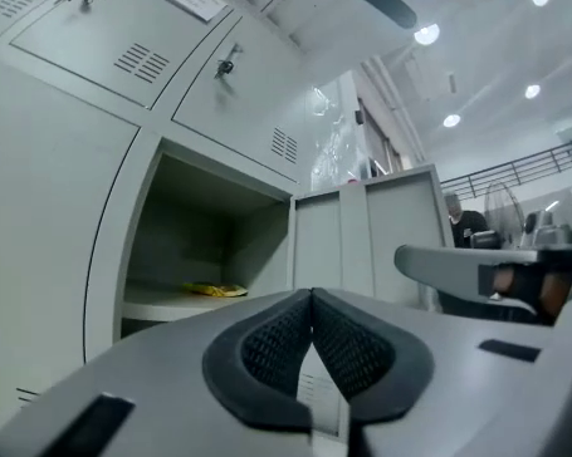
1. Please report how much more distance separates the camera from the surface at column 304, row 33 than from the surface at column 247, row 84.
roughly 0.696 m
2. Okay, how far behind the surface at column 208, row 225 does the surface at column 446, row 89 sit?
roughly 2.128 m
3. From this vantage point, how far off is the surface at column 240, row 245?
roughly 0.571 m
